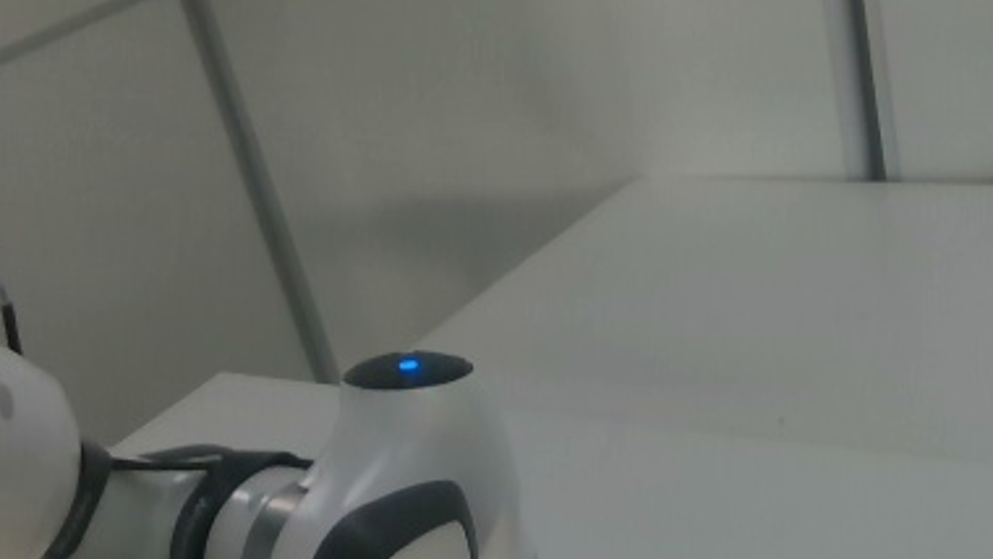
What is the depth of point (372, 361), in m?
0.86
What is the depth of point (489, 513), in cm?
87.1
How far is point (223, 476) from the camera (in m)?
0.83
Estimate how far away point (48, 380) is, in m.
0.65
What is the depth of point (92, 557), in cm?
79.6
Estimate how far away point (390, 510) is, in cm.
80.4
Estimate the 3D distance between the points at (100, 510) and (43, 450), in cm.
17.7
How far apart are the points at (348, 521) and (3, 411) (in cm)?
20.9
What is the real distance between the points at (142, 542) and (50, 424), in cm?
20.5
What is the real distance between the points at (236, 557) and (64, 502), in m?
0.17
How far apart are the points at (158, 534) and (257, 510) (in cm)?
6.1
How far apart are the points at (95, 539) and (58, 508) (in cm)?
16.6
